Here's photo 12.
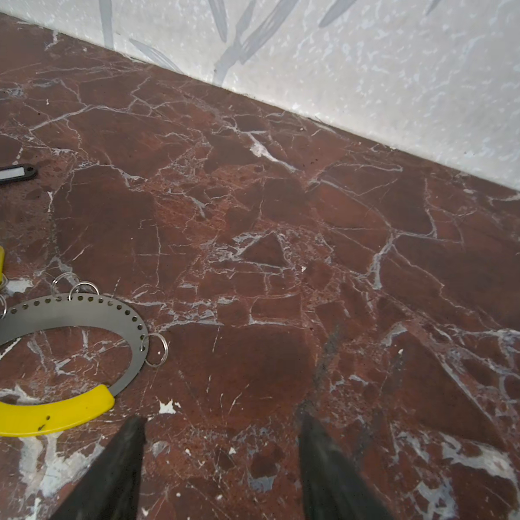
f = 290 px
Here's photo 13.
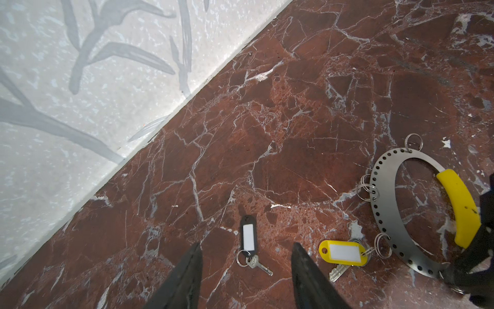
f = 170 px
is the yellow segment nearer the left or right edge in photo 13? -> Right
